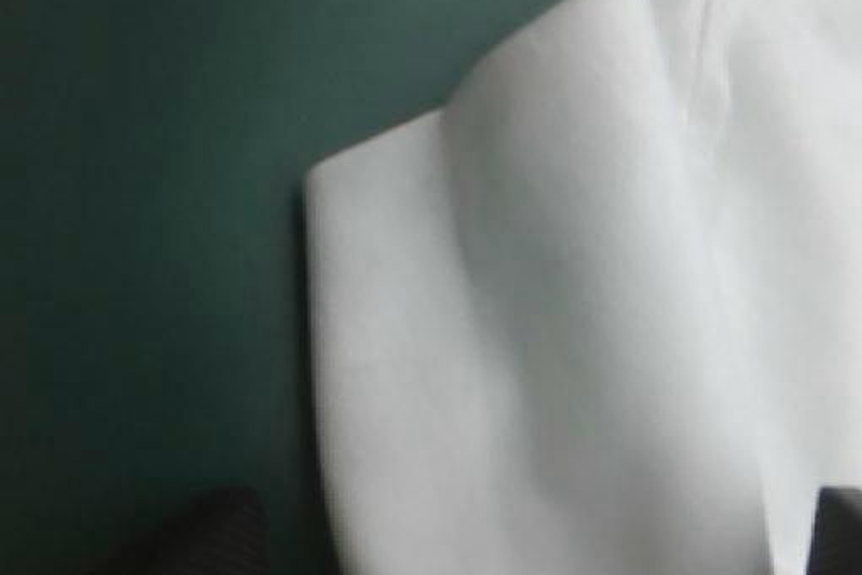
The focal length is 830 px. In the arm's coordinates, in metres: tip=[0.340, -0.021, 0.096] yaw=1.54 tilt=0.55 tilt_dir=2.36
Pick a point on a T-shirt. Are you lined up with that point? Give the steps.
T-shirt: at (676, 388)
Going straight down, the gripper lands at: (545, 546)
Offset right in the image ≈ 0.015 m
Offset up in the image ≈ 0.021 m
Image right, in the arm's axes = (cos(yaw), sin(yaw)) = (cos(1.54), sin(1.54)) = (0.031, 1.000)
Image up, in the arm's axes = (-sin(yaw), cos(yaw)) = (-1.000, 0.031)
Move = offset right × image right + offset up × image up = 0.015 × (0.031, 1.000) + 0.021 × (-1.000, 0.031) = (-0.021, 0.016) m
Goal = tip + move = (0.340, -0.021) + (-0.021, 0.016) = (0.319, -0.005) m
Length of the move = √((-0.021)² + 0.016²) = 0.026 m
Lined up (within 0.02 m)? 0.026 ≥ 0.02, so no
